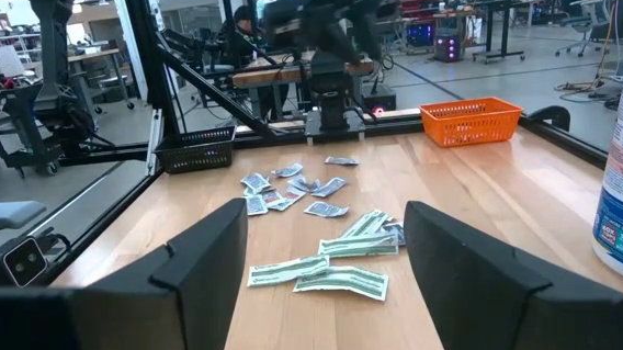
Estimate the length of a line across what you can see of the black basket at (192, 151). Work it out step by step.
Actual size ≈ 14.0 cm
Edges: (157, 156), (231, 146)
Size in the image = sqrt((231 - 157)^2 + (156 - 146)^2) = 75 px
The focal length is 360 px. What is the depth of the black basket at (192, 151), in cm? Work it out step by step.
Depth = focal length * actual size / size in the image = 360 * 14.0 / 75 = 67.2 cm
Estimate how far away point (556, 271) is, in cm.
6.4
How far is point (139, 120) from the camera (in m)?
3.48
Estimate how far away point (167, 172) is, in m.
0.69
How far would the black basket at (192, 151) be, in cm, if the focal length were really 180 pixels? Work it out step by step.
Depth = focal length * actual size / size in the image = 180 * 14.0 / 75 = 33.6 cm
